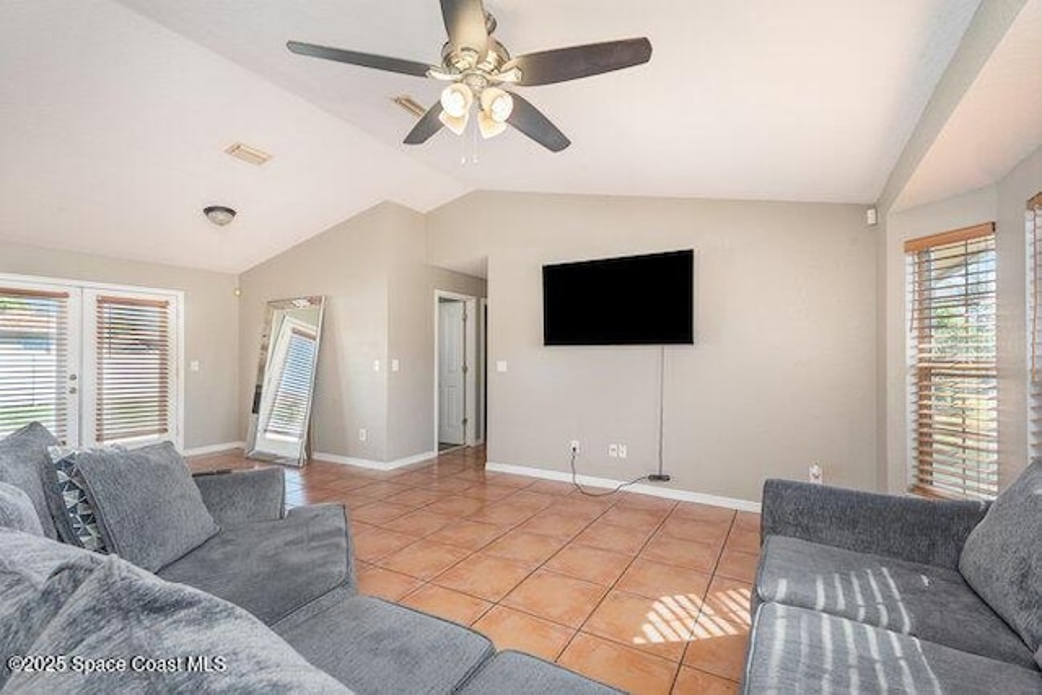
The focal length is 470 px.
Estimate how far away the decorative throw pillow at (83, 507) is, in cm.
163.9
